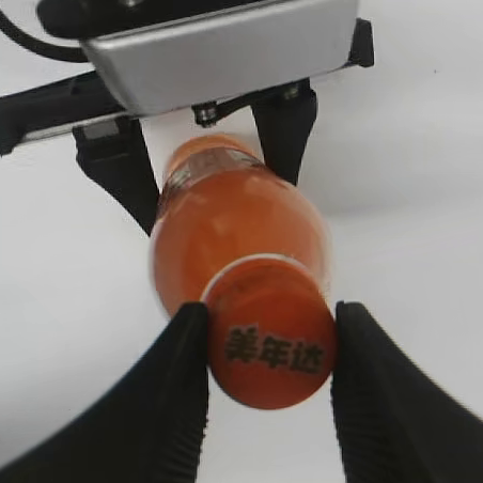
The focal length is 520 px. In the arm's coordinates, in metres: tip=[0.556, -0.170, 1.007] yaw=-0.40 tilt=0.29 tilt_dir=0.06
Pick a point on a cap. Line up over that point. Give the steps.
Cap: at (268, 347)
Spot straight below the gripper: (273, 347)
Error right in the picture ≈ -0.004 m
Error up in the picture ≈ 0.008 m
Picture right, in the arm's axes = (cos(yaw), sin(yaw)) = (cos(-0.40), sin(-0.40)) = (0.921, -0.389)
Picture up, in the arm's axes = (-sin(yaw), cos(yaw)) = (0.389, 0.921)
Move = error right × picture right + error up × picture up = -0.004 × (0.921, -0.389) + 0.008 × (0.389, 0.921) = (-0.001, 0.009) m
Target = tip + move = (0.556, -0.170) + (-0.001, 0.009) = (0.555, -0.161) m
Length of the move = √((-0.001)² + 0.009²) = 0.009 m
Already lined up (within 0.02 m)? 0.009 < 0.02, so yes
